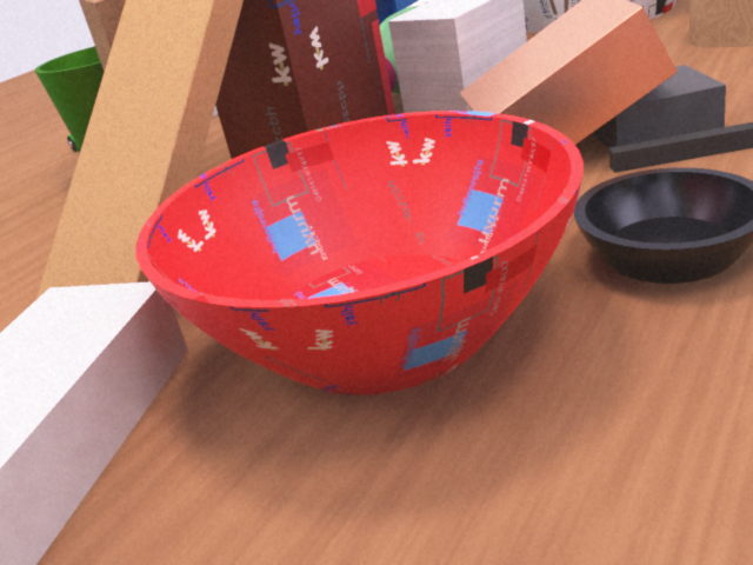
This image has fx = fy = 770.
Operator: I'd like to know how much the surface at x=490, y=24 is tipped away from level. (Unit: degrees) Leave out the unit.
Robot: 90
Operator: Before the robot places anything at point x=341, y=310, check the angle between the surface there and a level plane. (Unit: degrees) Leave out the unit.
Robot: 76
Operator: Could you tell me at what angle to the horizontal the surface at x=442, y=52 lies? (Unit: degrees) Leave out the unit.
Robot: 90
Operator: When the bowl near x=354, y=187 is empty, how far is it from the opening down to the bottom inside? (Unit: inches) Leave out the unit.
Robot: 2.1
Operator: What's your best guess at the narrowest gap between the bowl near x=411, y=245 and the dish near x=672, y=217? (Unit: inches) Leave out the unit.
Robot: 0.8
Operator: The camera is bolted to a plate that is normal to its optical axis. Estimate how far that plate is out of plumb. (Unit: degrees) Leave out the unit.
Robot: 29
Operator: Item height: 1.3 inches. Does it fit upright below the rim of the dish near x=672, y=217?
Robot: no
